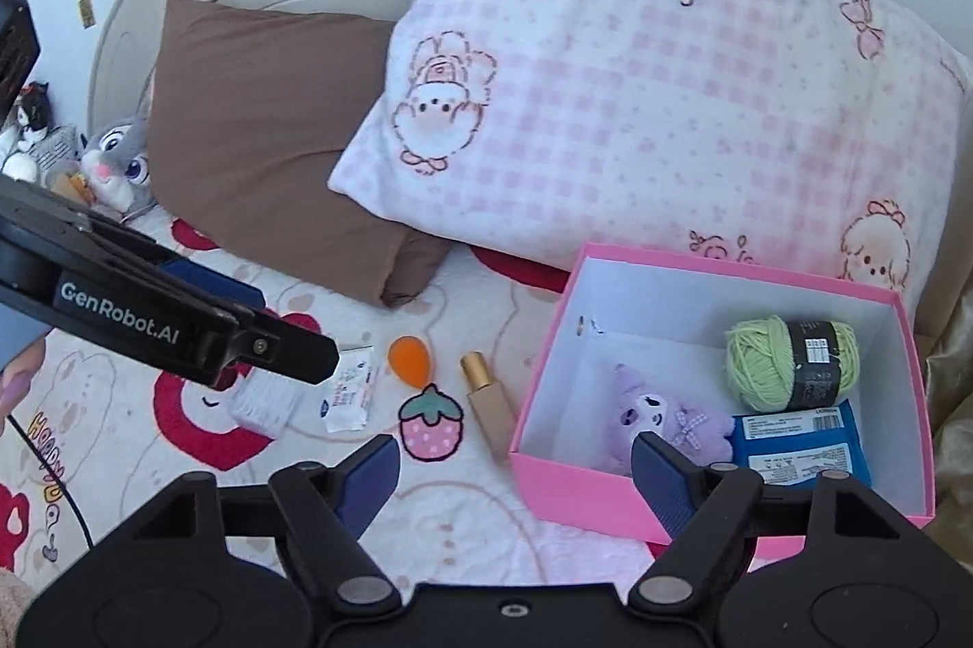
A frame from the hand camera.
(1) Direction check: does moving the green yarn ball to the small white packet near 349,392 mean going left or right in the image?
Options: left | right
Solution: left
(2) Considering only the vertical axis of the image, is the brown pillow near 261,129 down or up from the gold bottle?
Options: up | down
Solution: up
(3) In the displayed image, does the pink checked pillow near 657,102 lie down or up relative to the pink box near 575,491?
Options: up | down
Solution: up
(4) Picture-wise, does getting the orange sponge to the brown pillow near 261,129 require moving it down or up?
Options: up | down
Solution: up
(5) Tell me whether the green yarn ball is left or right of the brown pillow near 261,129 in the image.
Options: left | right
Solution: right
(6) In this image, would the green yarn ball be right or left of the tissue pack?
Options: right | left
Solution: right
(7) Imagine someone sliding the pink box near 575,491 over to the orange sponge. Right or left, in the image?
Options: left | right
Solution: left
